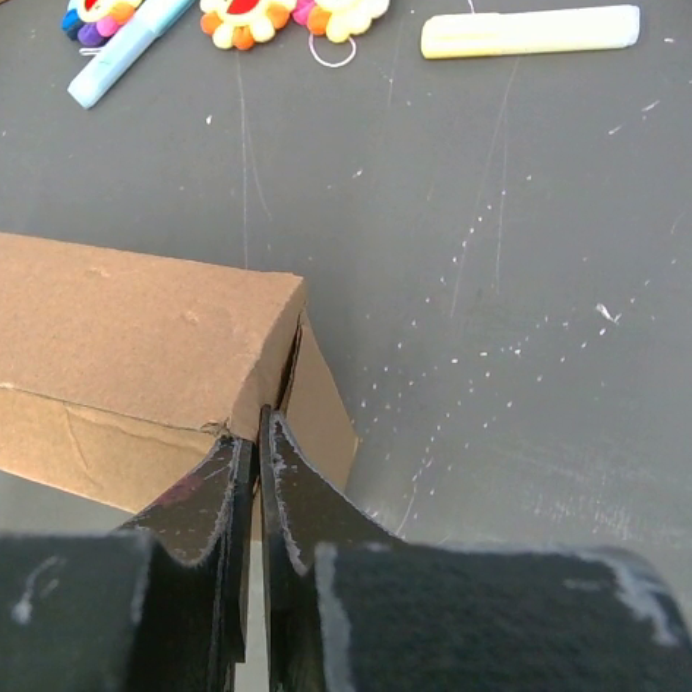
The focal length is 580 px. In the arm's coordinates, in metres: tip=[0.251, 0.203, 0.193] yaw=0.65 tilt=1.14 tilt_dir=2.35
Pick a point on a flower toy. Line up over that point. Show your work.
Flower toy: at (239, 18)
Where the gripper would land: (344, 458)
Offset right in the image ≈ -0.062 m
Offset up in the image ≈ 0.289 m
Image right, in the arm's axes = (cos(yaw), sin(yaw)) = (cos(0.65), sin(0.65)) = (0.796, 0.605)
Image up, in the arm's axes = (-sin(yaw), cos(yaw)) = (-0.605, 0.796)
Move = offset right * image right + offset up * image up = -0.062 * (0.796, 0.605) + 0.289 * (-0.605, 0.796) = (-0.224, 0.193) m
Goal = tip + move = (0.251, 0.203) + (-0.224, 0.193) = (0.027, 0.396) m
Distance to move = sqrt((-0.224)^2 + 0.193^2) = 0.296 m
Lined up before moving (within 0.02 m)? 0.296 >= 0.02, so no
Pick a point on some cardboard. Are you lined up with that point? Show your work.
Cardboard: at (87, 370)
Where the gripper would land: (344, 458)
Offset right in the image ≈ -0.042 m
Offset up in the image ≈ 0.013 m
Image right, in the arm's axes = (cos(yaw), sin(yaw)) = (cos(0.65), sin(0.65)) = (0.796, 0.605)
Image up, in the arm's axes = (-sin(yaw), cos(yaw)) = (-0.605, 0.796)
Move = offset right * image right + offset up * image up = -0.042 * (0.796, 0.605) + 0.013 * (-0.605, 0.796) = (-0.041, -0.015) m
Goal = tip + move = (0.251, 0.203) + (-0.041, -0.015) = (0.210, 0.188) m
Distance to move = sqrt((-0.041)^2 + (-0.015)^2) = 0.044 m
Lined up (within 0.02 m)? 0.044 >= 0.02, so no
